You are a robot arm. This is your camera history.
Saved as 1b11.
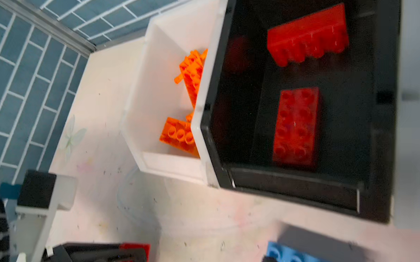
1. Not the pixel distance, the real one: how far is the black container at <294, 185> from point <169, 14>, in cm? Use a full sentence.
The Euclidean distance from the black container at <294, 185> to point <169, 14> measures 22.2 centimeters.
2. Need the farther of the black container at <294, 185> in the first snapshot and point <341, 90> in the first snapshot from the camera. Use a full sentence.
As for the black container at <294, 185> in the first snapshot and point <341, 90> in the first snapshot, the farther away is point <341, 90> in the first snapshot.
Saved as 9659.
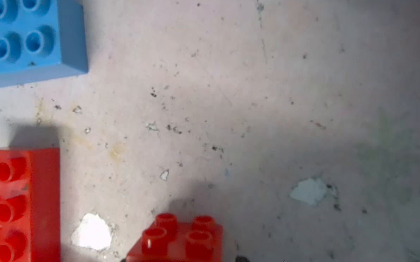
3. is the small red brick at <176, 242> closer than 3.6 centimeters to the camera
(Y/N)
N
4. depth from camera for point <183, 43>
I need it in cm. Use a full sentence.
The distance from the camera to point <183, 43> is 10.7 centimeters.
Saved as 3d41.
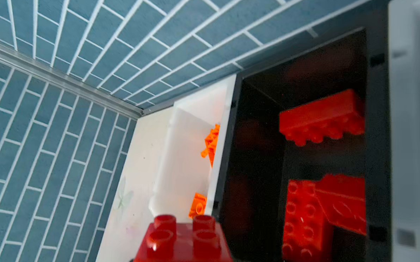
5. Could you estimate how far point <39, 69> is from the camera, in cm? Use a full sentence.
The distance from the camera to point <39, 69> is 55.5 centimeters.
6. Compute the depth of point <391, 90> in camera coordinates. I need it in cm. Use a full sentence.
In camera coordinates, point <391, 90> has a depth of 14.1 centimeters.
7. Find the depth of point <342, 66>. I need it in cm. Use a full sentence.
The camera is separated from point <342, 66> by 20.2 centimeters.
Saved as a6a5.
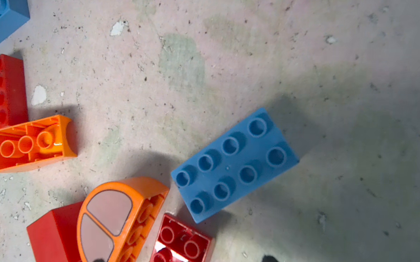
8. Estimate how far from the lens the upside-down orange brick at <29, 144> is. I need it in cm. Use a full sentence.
Along the camera's viewing axis, the upside-down orange brick at <29, 144> is 17.7 centimeters out.
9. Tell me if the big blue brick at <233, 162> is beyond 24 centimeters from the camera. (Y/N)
N
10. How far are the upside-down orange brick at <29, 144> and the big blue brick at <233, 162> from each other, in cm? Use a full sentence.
A straight line from the upside-down orange brick at <29, 144> to the big blue brick at <233, 162> would be 16.7 centimeters long.
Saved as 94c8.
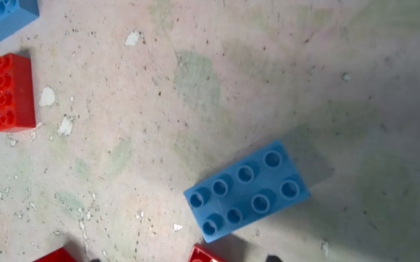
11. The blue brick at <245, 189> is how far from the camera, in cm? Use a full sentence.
The distance from the camera to the blue brick at <245, 189> comes out to 13.7 centimeters.
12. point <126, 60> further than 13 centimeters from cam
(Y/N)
Y
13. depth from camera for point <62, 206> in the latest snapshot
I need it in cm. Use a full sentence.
Point <62, 206> in the latest snapshot has a depth from the camera of 19.5 centimeters.
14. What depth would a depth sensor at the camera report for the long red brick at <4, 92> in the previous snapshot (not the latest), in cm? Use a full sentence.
The camera sees the long red brick at <4, 92> in the previous snapshot (not the latest) at a depth of 19.2 centimeters.
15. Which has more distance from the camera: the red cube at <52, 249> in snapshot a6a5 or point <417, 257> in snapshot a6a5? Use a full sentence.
Out of point <417, 257> in snapshot a6a5 and the red cube at <52, 249> in snapshot a6a5, the one further from the camera is the red cube at <52, 249> in snapshot a6a5.
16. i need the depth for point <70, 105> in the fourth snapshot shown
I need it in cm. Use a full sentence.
Relative to the camera, point <70, 105> in the fourth snapshot shown sits at a depth of 19.1 centimeters.
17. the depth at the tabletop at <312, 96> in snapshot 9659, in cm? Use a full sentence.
The z-distance from the camera to the tabletop at <312, 96> in snapshot 9659 is 10.3 centimeters.
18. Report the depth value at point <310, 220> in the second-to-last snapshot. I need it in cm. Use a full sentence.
In camera coordinates, point <310, 220> in the second-to-last snapshot has a depth of 13.5 centimeters.
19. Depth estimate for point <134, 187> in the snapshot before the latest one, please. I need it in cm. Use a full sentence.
The range from the camera to point <134, 187> in the snapshot before the latest one is 13.6 centimeters.
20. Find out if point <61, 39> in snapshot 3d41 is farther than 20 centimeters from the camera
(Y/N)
Y
